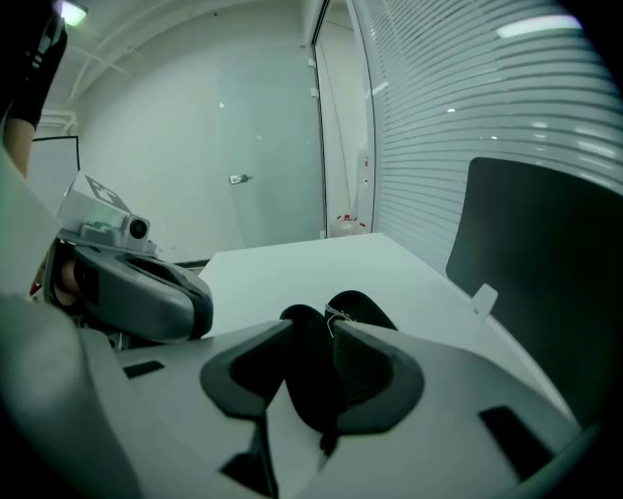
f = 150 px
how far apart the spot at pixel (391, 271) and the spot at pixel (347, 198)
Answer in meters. 1.378 meters.
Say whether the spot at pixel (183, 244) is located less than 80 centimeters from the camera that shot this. Nope.
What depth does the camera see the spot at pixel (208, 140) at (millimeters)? 1039 millimeters.
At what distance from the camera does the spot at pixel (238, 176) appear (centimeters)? 121.0 centimeters.
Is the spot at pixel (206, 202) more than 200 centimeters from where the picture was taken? Nope.
